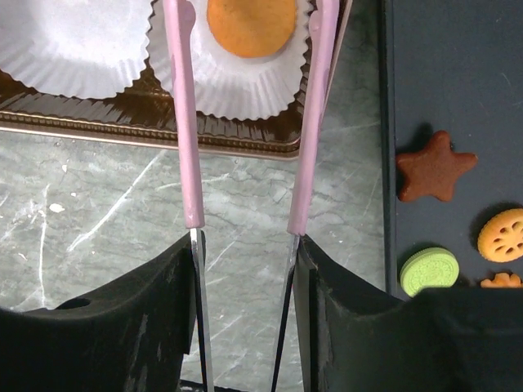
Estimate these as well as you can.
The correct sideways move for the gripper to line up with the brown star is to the right.
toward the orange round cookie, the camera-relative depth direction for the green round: closer
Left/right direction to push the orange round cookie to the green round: right.
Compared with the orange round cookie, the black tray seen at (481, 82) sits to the right in the photo.
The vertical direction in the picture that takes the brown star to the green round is down.
